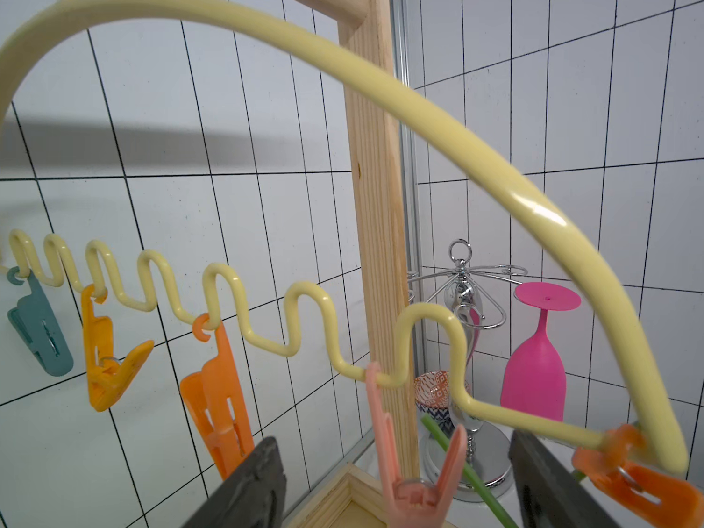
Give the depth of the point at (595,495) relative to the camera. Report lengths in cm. 38.9 cm
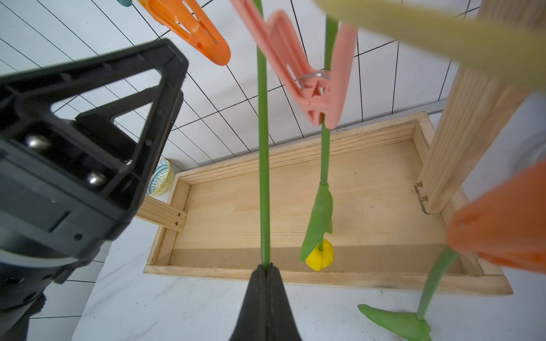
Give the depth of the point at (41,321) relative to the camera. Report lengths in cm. 49.9 cm
